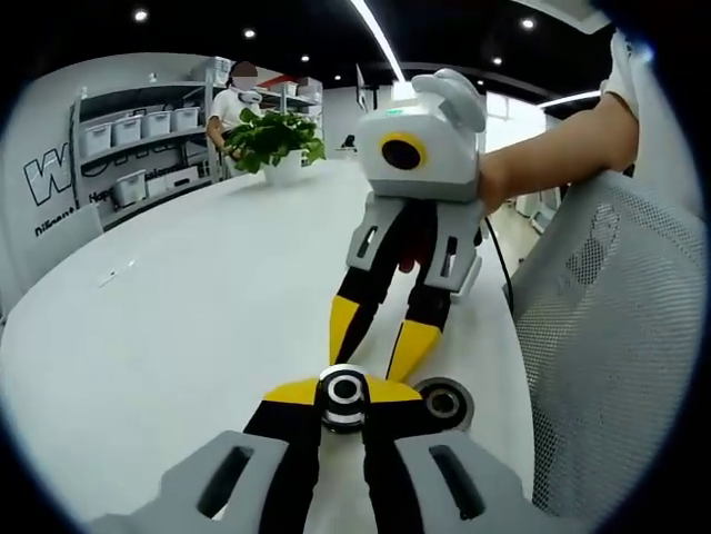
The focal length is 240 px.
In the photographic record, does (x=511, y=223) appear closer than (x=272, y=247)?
No

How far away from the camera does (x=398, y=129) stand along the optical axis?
0.107m

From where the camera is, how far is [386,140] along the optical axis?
0.375ft

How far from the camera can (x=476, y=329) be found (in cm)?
18.5

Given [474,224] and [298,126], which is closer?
[474,224]

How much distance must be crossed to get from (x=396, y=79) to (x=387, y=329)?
6.124 meters

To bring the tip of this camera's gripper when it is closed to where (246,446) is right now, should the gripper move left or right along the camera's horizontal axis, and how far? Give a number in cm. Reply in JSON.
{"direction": "left", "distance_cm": 3.3}

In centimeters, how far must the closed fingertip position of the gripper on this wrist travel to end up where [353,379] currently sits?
1.2

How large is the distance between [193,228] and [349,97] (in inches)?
228.75

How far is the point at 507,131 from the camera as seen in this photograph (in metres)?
3.908

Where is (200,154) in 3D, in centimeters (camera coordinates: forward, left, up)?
(214.0, 180.7, 141.4)

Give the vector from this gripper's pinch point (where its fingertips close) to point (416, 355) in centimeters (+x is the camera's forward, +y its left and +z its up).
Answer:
(0.7, -3.3, 1.2)

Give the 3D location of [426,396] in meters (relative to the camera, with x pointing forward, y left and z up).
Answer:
(0.116, -0.043, -0.071)

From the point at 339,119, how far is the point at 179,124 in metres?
4.339

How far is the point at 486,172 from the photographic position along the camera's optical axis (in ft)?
0.564

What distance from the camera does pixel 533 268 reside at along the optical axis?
20.4cm

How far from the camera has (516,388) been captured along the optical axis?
127 mm

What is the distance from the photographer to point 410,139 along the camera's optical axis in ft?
0.356

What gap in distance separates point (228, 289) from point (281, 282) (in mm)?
64

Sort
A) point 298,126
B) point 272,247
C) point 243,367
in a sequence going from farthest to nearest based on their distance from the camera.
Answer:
point 298,126, point 272,247, point 243,367

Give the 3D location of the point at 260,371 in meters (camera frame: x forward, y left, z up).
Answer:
(0.152, 0.066, -0.072)

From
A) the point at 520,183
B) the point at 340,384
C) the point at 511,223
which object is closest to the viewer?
the point at 340,384

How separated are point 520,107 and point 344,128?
4.467 metres

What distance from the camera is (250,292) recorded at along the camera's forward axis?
0.776 ft

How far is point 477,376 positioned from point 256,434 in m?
0.152

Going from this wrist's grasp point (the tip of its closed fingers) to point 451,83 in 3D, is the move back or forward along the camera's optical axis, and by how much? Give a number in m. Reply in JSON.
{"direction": "back", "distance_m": 0.022}
